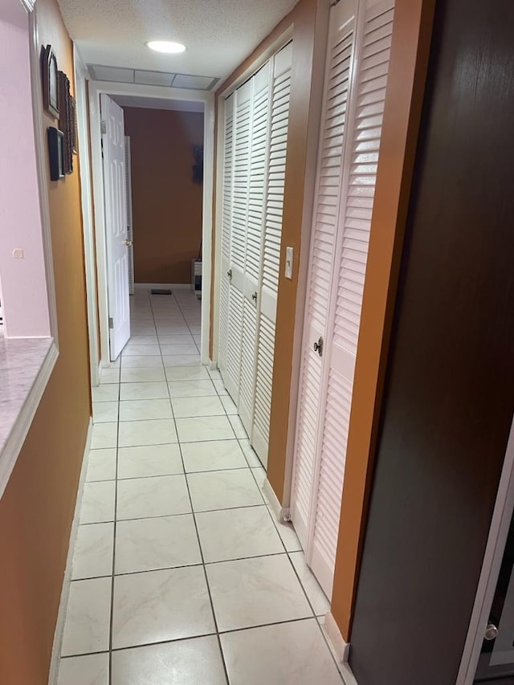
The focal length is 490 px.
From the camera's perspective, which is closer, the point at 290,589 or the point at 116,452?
the point at 290,589

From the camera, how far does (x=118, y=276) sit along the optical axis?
4113 millimetres

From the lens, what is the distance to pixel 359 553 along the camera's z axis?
1497mm

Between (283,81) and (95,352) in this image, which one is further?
(95,352)

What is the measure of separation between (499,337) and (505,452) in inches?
8.2

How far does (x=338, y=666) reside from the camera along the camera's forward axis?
5.23ft

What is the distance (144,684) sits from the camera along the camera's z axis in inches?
58.9

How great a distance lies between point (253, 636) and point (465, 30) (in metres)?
1.82

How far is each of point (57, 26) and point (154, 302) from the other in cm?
442

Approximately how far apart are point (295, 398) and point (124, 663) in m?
1.11

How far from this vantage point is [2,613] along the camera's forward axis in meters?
0.95

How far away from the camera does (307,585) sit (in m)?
1.91

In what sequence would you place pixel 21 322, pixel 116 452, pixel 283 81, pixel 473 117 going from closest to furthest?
pixel 473 117
pixel 21 322
pixel 283 81
pixel 116 452

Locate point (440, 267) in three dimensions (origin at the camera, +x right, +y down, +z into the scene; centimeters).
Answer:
(40, -17, 108)

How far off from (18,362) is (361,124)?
1225 mm

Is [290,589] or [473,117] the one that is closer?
[473,117]

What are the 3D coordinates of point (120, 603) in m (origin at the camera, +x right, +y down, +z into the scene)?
(-0.50, 0.94, 1.78)

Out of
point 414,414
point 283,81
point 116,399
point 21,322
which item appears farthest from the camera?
point 116,399

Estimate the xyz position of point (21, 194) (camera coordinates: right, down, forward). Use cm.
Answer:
(-73, -46, 152)

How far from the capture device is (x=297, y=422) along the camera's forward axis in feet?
6.89

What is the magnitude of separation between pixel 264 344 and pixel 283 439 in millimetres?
561

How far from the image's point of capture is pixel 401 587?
127 centimetres

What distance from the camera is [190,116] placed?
655cm
